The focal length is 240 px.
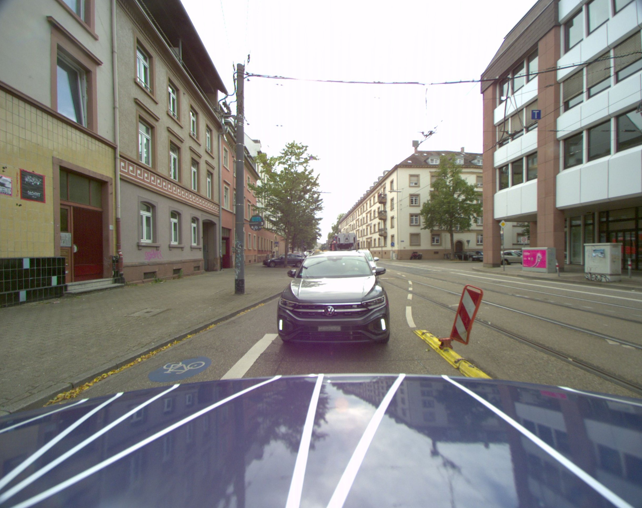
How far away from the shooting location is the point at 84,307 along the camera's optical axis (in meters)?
6.46

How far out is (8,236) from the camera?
18.6 ft

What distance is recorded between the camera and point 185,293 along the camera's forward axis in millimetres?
9104

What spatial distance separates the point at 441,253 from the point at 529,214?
77.7 feet

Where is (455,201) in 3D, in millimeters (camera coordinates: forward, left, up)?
(31195, -17441, 6836)

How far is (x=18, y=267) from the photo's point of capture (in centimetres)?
577

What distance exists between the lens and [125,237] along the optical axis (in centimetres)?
922

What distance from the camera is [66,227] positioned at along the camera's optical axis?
840 centimetres

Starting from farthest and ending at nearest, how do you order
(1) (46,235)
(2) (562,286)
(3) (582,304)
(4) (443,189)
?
(4) (443,189) → (2) (562,286) → (3) (582,304) → (1) (46,235)

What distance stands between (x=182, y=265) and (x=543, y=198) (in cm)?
2180

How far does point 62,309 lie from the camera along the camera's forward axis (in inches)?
246

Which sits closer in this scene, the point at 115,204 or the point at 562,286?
the point at 115,204

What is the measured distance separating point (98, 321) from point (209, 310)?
2294mm

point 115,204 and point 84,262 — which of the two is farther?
point 115,204

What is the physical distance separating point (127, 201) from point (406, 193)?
37.0 meters

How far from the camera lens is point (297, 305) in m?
3.51

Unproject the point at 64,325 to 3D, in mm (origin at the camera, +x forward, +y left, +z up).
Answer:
(5046, 5375, -1489)

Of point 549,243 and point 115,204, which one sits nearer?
point 115,204

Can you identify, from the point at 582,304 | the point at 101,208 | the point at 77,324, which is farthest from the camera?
the point at 101,208

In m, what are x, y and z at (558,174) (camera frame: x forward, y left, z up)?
(14.18, -14.04, 4.69)

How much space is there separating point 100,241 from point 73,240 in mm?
946

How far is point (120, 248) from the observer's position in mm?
8972

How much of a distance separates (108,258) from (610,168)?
22153 mm
